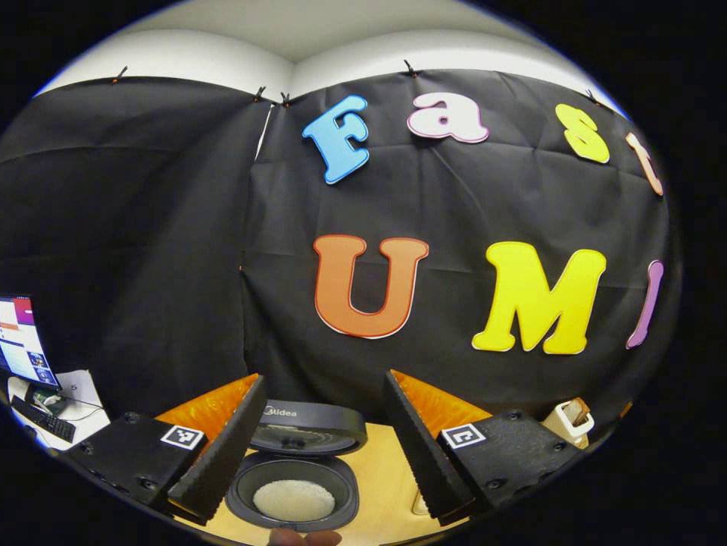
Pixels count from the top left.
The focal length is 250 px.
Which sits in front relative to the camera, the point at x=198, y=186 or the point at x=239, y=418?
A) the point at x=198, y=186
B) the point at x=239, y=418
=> B
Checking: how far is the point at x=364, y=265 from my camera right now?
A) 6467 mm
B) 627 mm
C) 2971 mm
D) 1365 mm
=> B
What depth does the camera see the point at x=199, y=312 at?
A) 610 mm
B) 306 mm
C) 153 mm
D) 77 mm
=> A
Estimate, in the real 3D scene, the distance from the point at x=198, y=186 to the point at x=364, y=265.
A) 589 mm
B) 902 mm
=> A
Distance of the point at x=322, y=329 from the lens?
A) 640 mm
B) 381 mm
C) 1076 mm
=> A
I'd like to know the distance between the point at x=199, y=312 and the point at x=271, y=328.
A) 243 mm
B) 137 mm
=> A
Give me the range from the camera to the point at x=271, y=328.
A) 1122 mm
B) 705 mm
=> B
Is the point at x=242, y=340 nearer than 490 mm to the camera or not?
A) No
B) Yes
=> A
